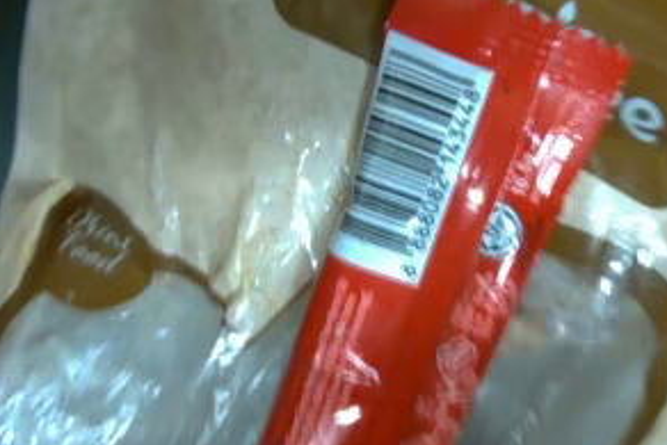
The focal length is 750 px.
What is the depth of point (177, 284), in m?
0.13
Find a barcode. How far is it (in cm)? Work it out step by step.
Location: (432, 87)
Edges: (369, 268), (441, 53)
Apparent span = √((441 − 369)² + (268 − 53)²) = 227 px
Physical span ≈ 3.5 cm
Depth = focal length × physical span ÷ apparent span = 750 × 3.5 ÷ 227 = 11.6 cm
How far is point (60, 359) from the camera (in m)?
0.13
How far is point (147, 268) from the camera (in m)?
0.13
